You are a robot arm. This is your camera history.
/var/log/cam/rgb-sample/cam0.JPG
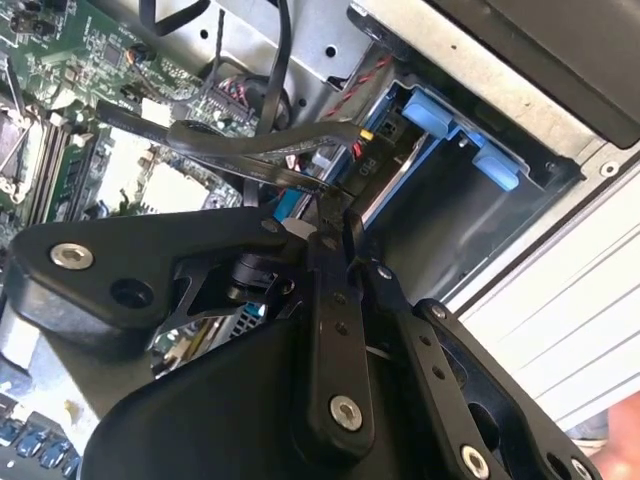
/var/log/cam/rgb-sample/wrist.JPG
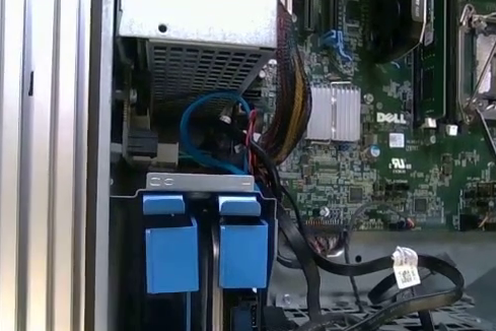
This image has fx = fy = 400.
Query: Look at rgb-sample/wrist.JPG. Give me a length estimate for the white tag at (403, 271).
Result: 2.0 centimetres or so.
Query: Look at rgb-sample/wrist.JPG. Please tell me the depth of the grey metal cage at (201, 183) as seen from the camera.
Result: Roughly 16.4 centimetres.
